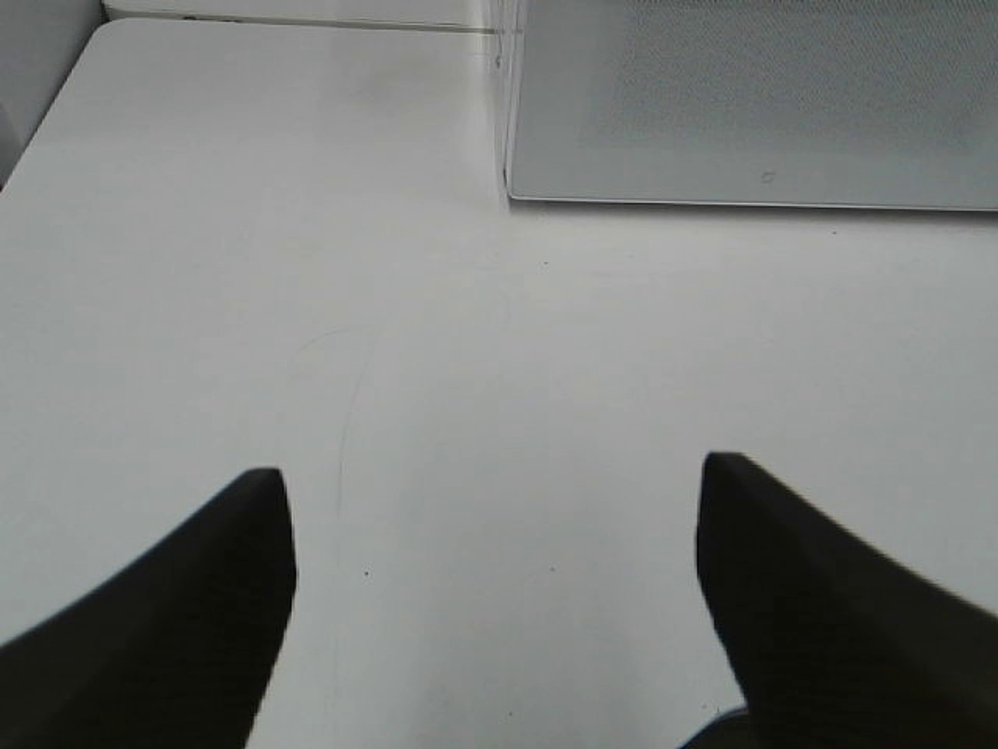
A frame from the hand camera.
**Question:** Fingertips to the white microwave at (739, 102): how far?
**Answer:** The white microwave is 392 millimeters away.

